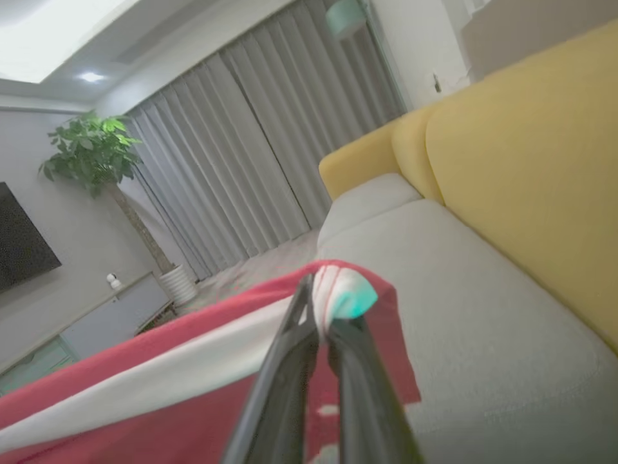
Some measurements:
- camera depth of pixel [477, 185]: 79.6 cm
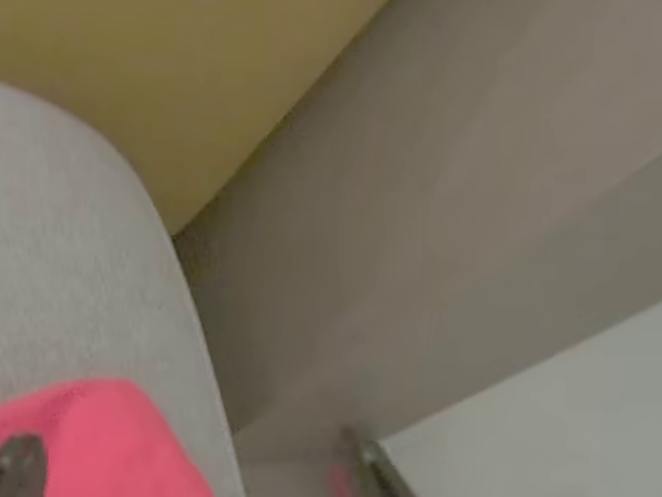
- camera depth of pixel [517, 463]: 72.7 cm
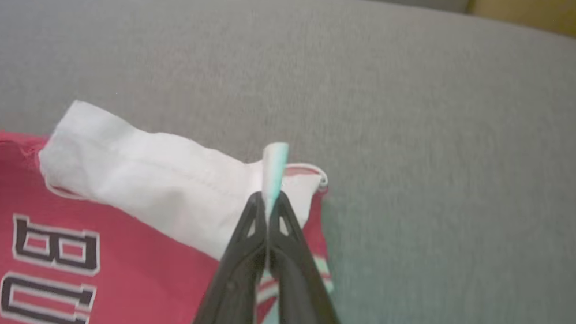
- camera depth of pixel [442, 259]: 17.7 cm
